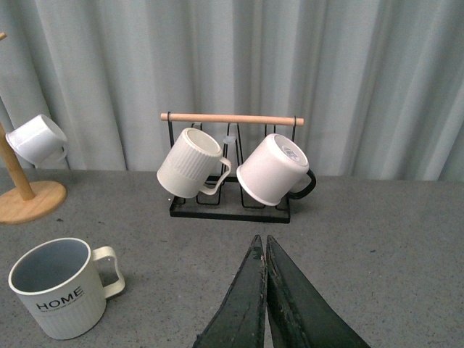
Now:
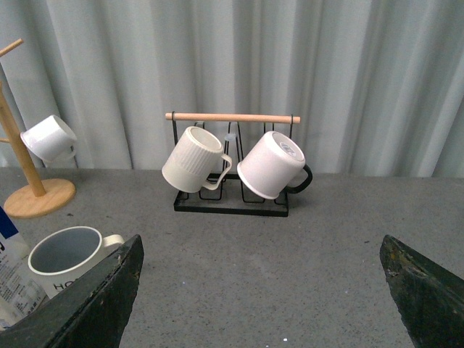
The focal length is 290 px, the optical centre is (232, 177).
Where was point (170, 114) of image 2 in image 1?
[165, 115]
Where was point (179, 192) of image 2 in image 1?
[175, 197]
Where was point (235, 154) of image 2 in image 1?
[235, 156]
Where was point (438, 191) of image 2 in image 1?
[445, 195]
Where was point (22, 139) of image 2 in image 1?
[8, 140]
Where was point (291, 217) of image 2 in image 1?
[293, 223]
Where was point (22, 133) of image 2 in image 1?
[7, 134]
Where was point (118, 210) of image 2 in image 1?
[111, 215]
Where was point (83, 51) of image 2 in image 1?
[72, 46]
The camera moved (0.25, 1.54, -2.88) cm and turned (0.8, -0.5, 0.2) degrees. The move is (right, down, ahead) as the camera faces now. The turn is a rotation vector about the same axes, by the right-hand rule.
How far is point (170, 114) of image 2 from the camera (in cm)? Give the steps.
Match in image 1: (165, 115)
Lens distortion: small
Without the rotation = (165, 115) rotated by (-0.8, 0.5, -0.2) degrees = (168, 120)
Parallax in y = 120 - 114 = 6 px, too small to triangulate
Estimated depth: about 54.3 cm
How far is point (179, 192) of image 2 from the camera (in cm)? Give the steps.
Match in image 1: (175, 197)
Lens distortion: small
Without the rotation = (175, 197) rotated by (-0.8, 0.5, -0.2) degrees = (178, 201)
Parallax in y = 201 - 192 = 9 px, too small to triangulate
Estimated depth: about 60.1 cm
